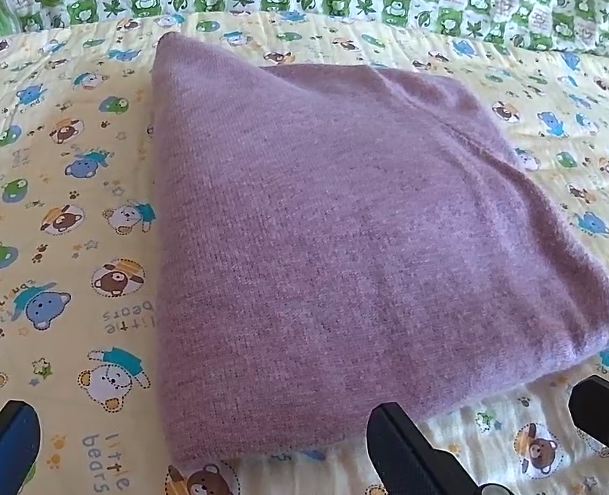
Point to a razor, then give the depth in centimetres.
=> I don't see any razor in this image.
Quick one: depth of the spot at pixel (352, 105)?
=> Approx. 29.0 cm.
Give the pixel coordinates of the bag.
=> I can't find the bag in this picture.
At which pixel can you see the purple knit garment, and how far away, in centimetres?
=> (351, 250), 20.0 cm
